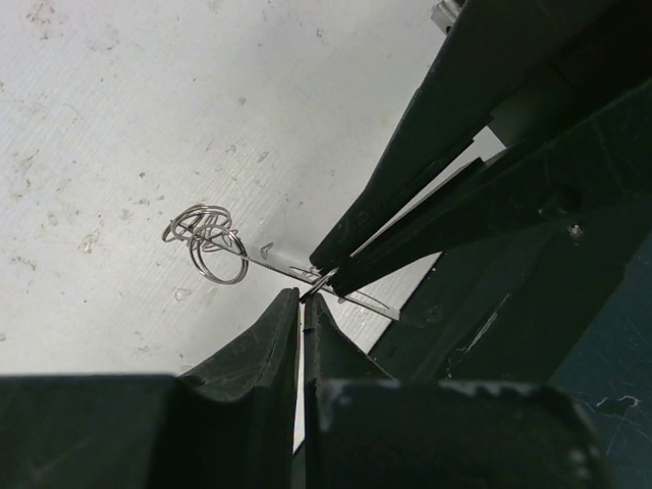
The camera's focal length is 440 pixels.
Pixel 350,58 and pixel 476,77: which one is nearer to the camera? Reply in plain English.
=> Of pixel 476,77 and pixel 350,58, the one nearer the lens is pixel 476,77.
If I drew a straight line from pixel 178,51 to pixel 459,285, how long would it be? Reply in plain English.
=> From pixel 178,51 to pixel 459,285 it is 0.280 meters.
Work out how far pixel 459,285 is from the camera's viewpoint. Reply in plain English.
=> Pixel 459,285 has a depth from the camera of 0.349 meters.
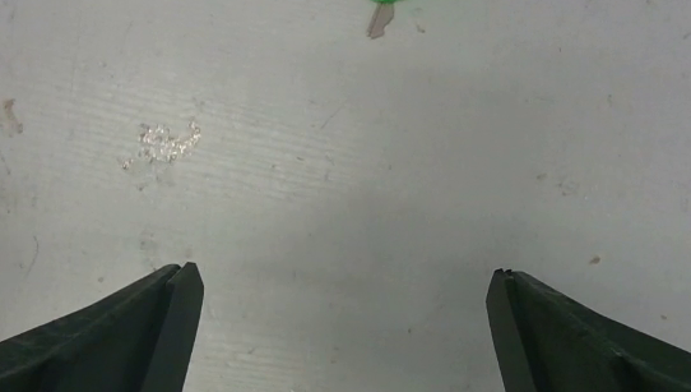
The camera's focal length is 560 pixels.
Pixel 687,41 and pixel 111,345: which one is nearer to the camera? Reply in plain English.
=> Of pixel 111,345 and pixel 687,41, the one nearer the lens is pixel 111,345.
If I drew a straight line from pixel 111,345 to pixel 112,173, how long would it be? Reply in plain English.
=> From pixel 111,345 to pixel 112,173 it is 0.164 meters.
Work out how far pixel 112,173 is from the camera's viewpoint. Reply in plain English.
=> Pixel 112,173 has a depth from the camera of 0.243 meters.
